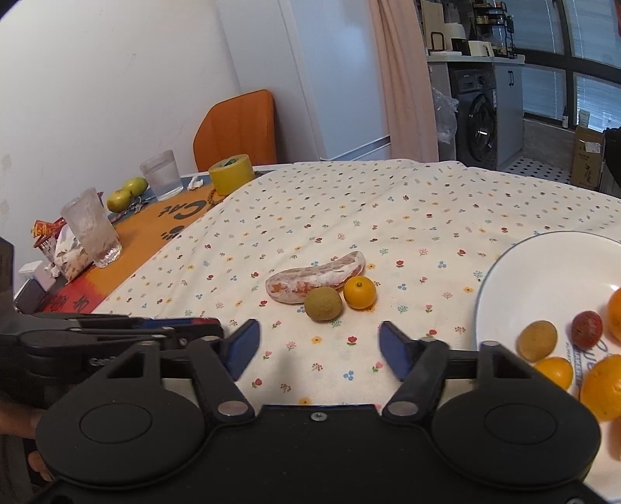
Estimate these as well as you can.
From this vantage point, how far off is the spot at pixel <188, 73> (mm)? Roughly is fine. 988 mm
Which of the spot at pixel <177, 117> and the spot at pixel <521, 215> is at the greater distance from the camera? The spot at pixel <177, 117>
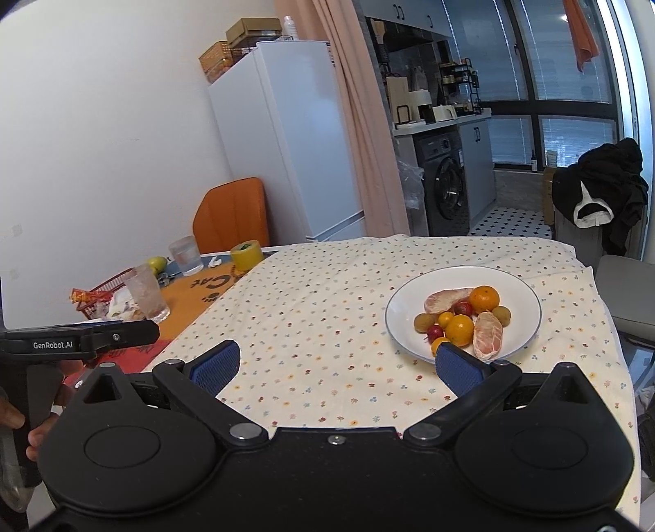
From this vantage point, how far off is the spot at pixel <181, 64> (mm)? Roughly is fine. 1148 mm
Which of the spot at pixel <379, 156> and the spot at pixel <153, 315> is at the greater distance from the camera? The spot at pixel <379, 156>
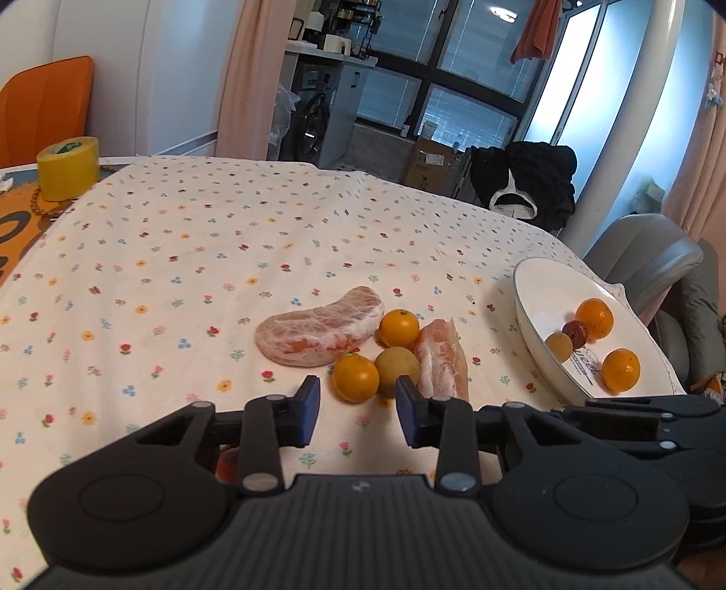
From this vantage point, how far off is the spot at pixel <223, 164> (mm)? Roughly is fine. 366 mm
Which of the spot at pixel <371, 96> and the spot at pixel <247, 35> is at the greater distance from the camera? The spot at pixel <371, 96>
